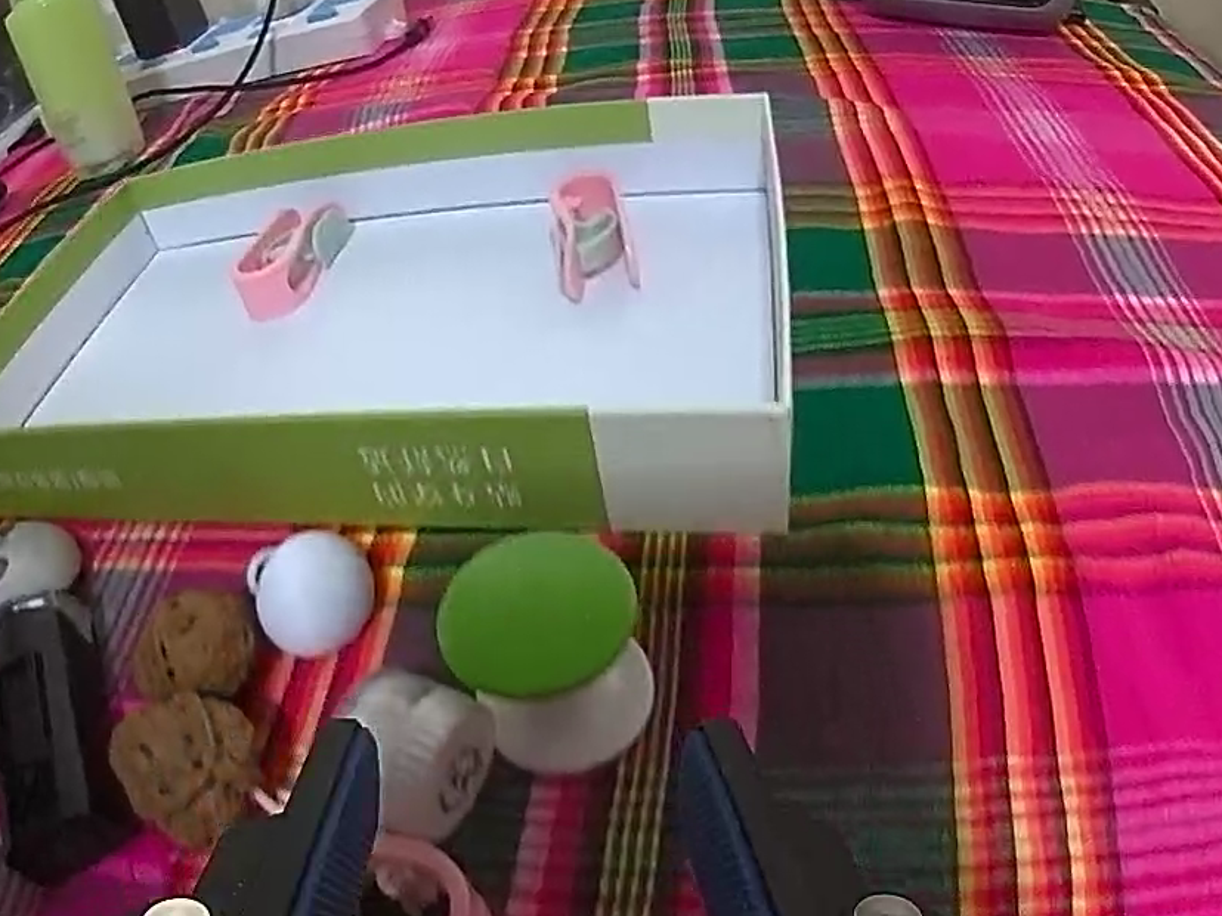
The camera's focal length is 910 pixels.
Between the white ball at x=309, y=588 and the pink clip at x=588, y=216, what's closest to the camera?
white ball
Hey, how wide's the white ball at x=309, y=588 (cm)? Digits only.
2.4
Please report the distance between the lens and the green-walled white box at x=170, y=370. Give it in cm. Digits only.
27.5
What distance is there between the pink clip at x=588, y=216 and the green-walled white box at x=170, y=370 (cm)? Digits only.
13.9
